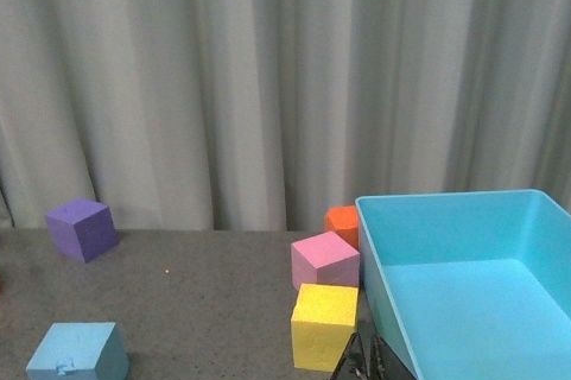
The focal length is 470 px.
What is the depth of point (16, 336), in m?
0.517
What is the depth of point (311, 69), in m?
0.642
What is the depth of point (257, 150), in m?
0.656
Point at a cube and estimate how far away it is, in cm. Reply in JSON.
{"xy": [77, 369], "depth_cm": 39.3}
